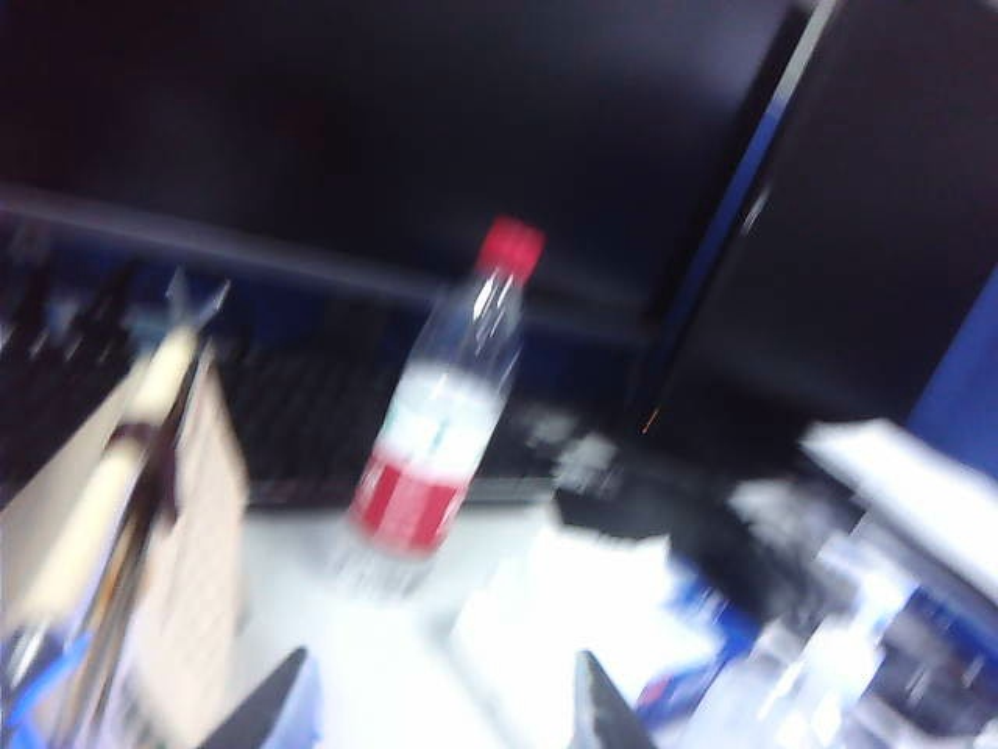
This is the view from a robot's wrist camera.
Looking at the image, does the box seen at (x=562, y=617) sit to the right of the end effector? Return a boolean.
true

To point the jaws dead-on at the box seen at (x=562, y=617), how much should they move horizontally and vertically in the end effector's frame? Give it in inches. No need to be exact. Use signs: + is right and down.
[1, 9]

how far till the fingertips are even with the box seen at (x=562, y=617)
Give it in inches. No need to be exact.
8

